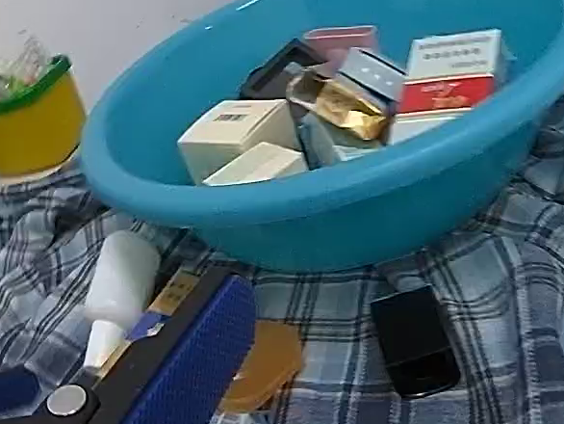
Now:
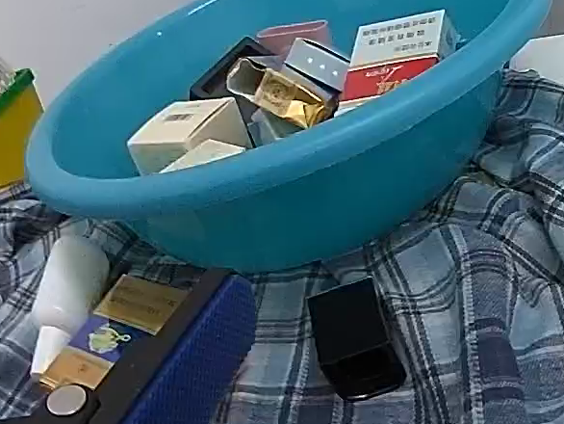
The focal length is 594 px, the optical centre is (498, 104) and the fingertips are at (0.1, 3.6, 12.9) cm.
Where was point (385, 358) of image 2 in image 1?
[444, 360]
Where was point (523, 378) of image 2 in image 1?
out of view
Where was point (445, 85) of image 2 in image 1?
[507, 112]
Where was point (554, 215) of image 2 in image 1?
out of view
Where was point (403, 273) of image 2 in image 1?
[457, 280]
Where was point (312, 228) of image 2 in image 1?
[369, 235]
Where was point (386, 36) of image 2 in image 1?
[441, 51]
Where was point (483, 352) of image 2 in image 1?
[539, 359]
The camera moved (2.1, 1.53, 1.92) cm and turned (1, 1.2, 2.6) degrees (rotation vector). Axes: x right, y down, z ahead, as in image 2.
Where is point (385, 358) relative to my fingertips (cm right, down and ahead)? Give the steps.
In image 1: (444, 360)
Lens distortion: too large to triangulate
Depth by eye ≈ 20.7 cm
Right of the camera ≈ -4.3 cm
Down from the camera ≈ 9.6 cm
Offset = (right, down, depth) - fingertips = (-4.3, 9.6, 20.7) - (0.1, 3.6, 12.9) = (-4.4, 6.0, 7.8) cm
Would the fingertips close on that exact spot? no
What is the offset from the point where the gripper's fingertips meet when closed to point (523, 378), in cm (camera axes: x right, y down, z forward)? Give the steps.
In image 1: out of view, so can't triangulate
Depth by eye ≈ 19.7 cm
Right of the camera ≈ 0.9 cm
Down from the camera ≈ 9.8 cm
Offset = (right, down, depth) - fingertips = (0.9, 9.8, 19.7) - (0.1, 3.6, 12.9) = (0.8, 6.2, 6.8) cm
Would the fingertips close on that exact spot? no
